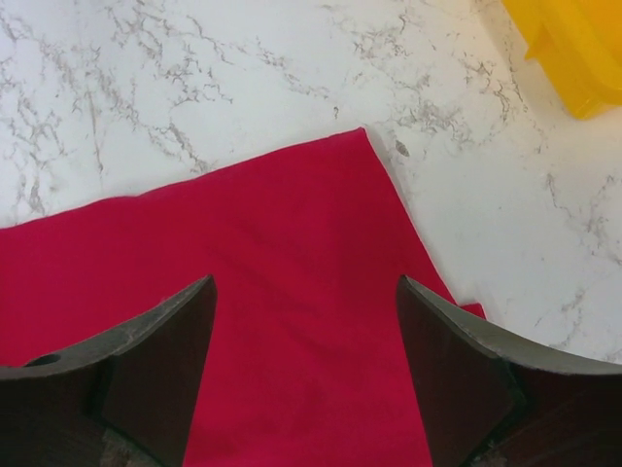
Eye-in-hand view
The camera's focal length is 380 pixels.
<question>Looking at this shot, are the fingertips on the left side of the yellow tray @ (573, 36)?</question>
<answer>Yes.</answer>
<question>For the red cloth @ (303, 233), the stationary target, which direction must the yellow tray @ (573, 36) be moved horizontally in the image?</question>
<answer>Left.</answer>
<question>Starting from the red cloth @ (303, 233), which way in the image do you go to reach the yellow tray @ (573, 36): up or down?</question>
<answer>Up.</answer>
